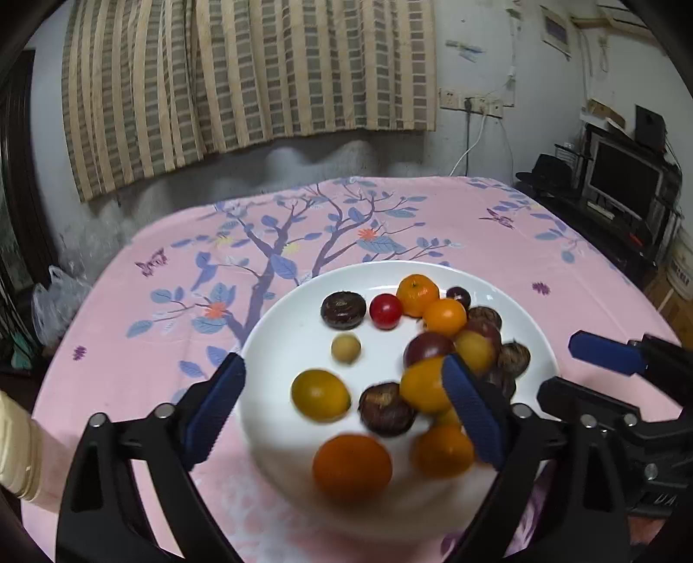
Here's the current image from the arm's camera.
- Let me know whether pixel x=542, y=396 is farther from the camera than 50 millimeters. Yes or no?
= yes
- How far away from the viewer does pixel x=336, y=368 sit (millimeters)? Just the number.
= 214
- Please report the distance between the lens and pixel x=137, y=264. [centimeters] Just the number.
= 35.4
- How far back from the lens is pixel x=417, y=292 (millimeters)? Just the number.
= 239
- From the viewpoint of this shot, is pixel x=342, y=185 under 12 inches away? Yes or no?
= no
